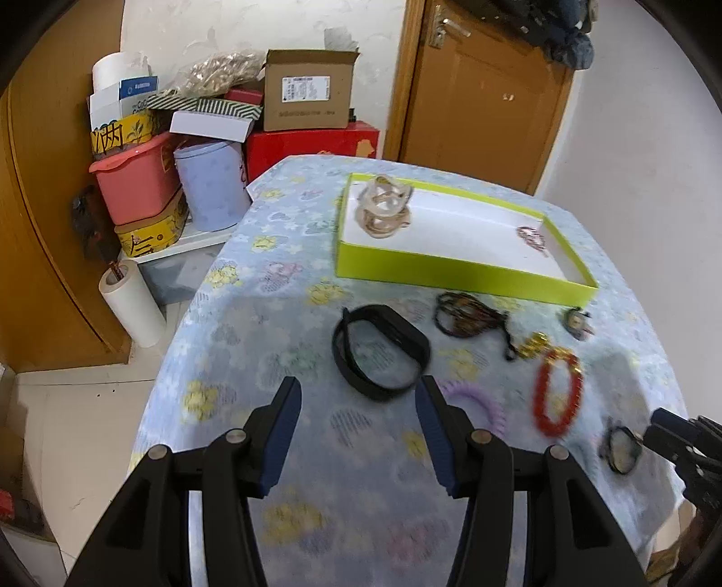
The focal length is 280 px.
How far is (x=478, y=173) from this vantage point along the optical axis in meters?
1.049

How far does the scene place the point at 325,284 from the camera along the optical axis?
214 millimetres

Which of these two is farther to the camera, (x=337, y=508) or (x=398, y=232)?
(x=398, y=232)

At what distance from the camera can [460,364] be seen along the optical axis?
177 millimetres

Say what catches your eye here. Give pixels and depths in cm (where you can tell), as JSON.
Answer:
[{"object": "dark braided bracelet", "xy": [467, 314]}, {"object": "black wristband", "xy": [380, 351], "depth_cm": 17.9}, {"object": "wooden door", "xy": [483, 90], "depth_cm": 73.6}, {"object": "red bead bracelet", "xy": [556, 392]}, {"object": "lime-green tray", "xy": [456, 270], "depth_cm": 20.5}, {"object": "pink bin", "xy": [136, 181], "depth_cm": 47.3}]

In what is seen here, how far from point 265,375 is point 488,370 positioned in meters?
0.148

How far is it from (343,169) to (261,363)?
335 millimetres

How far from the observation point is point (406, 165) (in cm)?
42.7

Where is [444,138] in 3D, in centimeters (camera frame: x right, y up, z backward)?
(34.2, 66.3, -88.8)

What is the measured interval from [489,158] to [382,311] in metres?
1.206

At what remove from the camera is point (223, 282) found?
0.204m

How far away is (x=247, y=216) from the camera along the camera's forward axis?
0.273 metres

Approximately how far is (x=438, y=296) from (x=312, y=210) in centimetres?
16.9

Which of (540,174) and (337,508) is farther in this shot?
(540,174)

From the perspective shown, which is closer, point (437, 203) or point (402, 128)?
point (437, 203)

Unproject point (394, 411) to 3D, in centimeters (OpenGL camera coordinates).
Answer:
(2.2, -5.9, -15.2)

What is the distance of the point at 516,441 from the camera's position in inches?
5.52

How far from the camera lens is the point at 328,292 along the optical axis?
209mm
